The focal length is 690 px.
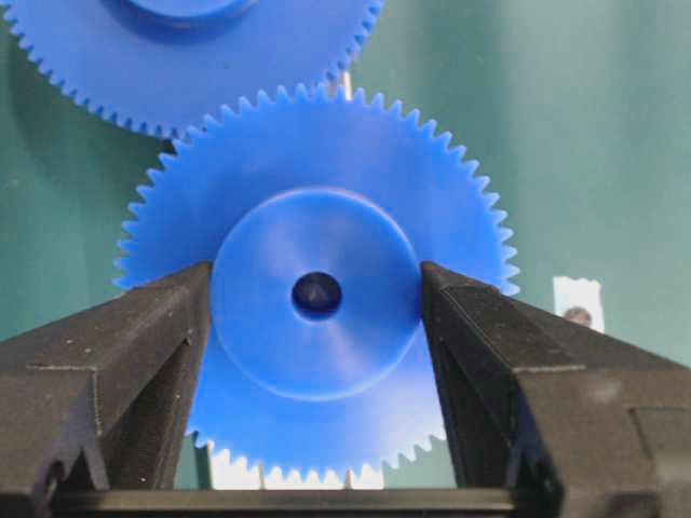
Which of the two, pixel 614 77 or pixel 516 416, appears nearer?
pixel 516 416

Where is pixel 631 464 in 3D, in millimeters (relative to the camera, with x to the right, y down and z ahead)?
(32, 23, 74)

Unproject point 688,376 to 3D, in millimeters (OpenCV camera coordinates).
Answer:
(45, 15, 87)

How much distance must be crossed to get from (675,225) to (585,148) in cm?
4.1

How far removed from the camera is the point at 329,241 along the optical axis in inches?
5.92

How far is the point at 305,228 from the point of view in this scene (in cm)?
15.0

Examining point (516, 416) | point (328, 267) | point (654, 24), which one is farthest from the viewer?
point (654, 24)

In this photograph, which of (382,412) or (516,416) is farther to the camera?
(382,412)

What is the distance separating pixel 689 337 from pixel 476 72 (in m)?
0.119

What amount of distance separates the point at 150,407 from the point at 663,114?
0.183 meters

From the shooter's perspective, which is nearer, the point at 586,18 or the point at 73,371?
the point at 73,371

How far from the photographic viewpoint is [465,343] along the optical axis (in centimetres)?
11.2

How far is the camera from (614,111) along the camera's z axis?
0.222m

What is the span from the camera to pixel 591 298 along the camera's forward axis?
0.781 feet

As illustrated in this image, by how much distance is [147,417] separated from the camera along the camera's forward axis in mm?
129

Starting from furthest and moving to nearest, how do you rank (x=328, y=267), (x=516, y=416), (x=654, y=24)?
(x=654, y=24) > (x=328, y=267) > (x=516, y=416)

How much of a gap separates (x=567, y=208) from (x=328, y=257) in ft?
0.378

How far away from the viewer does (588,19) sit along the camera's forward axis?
0.216 meters

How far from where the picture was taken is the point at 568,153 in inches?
8.95

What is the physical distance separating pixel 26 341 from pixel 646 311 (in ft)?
0.669

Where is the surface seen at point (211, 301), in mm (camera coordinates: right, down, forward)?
(-27, 10, 153)

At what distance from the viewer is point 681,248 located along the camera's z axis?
0.760 ft
